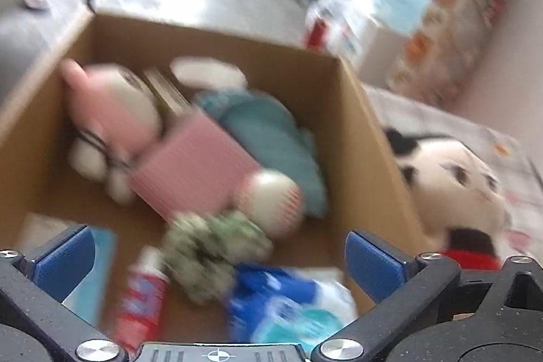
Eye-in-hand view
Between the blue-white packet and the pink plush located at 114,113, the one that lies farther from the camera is the pink plush.
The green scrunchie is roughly 2.9in across.
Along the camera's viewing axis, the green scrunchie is 11.8in out.
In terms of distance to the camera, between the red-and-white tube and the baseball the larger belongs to the baseball.
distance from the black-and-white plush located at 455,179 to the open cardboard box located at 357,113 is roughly 4.4in
